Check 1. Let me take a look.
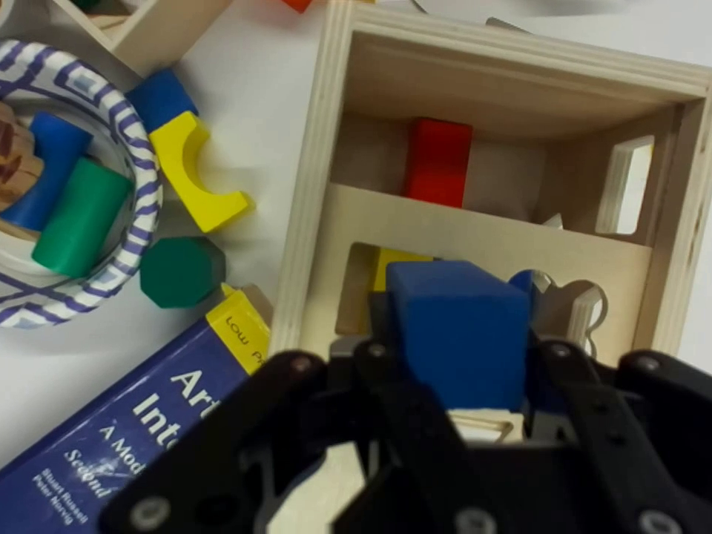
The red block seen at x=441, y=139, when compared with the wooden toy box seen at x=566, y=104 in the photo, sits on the left.
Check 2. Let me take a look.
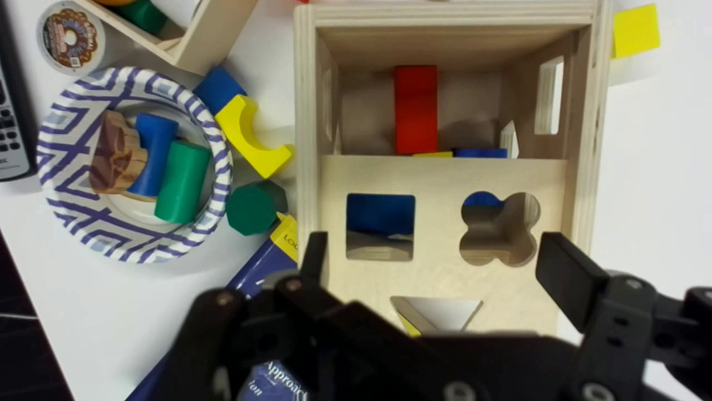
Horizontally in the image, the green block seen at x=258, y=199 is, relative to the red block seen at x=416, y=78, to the left.
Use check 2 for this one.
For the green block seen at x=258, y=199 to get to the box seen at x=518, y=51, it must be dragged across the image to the right.
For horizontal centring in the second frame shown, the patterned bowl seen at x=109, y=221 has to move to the right.
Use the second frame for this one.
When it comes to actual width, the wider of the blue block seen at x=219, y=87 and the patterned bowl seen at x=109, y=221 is the patterned bowl.
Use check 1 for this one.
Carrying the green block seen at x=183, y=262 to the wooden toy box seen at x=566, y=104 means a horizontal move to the right in the frame.
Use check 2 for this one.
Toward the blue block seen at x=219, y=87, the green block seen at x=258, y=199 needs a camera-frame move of 0.031 metres left, 0.082 metres up and 0.008 metres forward.
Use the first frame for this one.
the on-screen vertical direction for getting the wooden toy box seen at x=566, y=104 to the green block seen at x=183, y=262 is down
